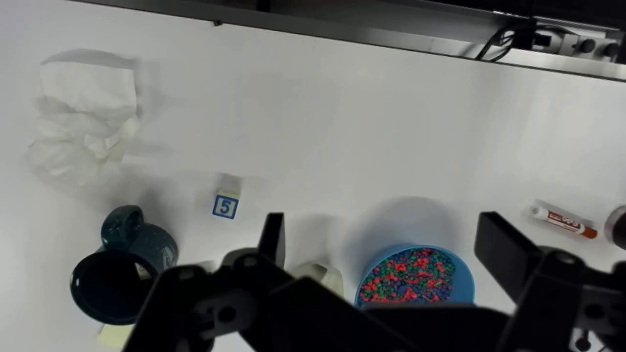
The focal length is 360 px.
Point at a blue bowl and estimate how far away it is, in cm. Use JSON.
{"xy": [462, 283], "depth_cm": 52.2}
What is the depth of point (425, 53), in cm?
47.5
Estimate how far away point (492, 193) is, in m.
0.541
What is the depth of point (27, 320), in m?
0.529
